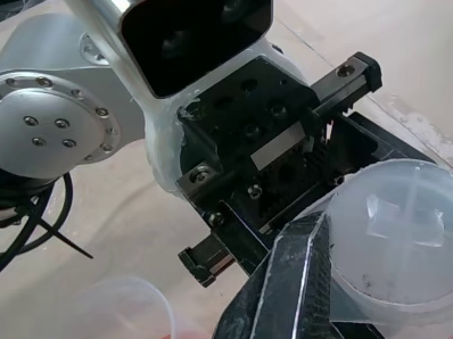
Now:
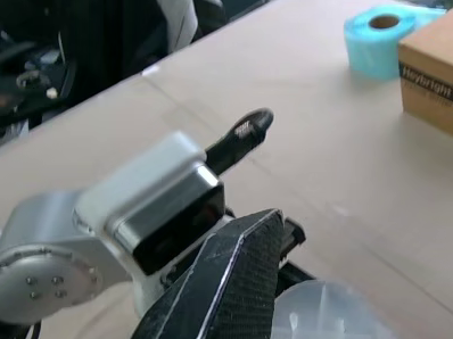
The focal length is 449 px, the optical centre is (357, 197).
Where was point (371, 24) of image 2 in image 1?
out of view
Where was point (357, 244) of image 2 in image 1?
[419, 144]
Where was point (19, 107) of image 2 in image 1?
out of view
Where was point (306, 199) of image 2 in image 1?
hidden
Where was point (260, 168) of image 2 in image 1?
[311, 53]
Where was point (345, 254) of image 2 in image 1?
hidden
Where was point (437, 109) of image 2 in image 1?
out of view
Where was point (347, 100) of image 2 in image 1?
out of view
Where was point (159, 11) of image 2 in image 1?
out of view
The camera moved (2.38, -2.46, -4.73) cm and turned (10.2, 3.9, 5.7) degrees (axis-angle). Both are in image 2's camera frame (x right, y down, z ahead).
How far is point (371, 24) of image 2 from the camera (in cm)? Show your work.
Match in image 1: out of view, so can't triangulate
Depth by eye ≈ 57.1 cm
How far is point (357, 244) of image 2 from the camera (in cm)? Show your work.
Match in image 1: (419, 144)
Lens distortion: small
Without the rotation = (419, 144) rotated by (-10.2, -3.9, -5.7) degrees = (386, 220)
Parallax in x = 386 - 357 = 29 px
Pixels from centre = 386 - 357 = 29 px
Depth = (focal length · move right - pixels from centre · move ahead) / parallax = (449 · 2.38 - 29 · (-4.73)) / 29 = (1068.62 - (-137.17)) / 29 = 1205.79 / 29 = 41.6 cm
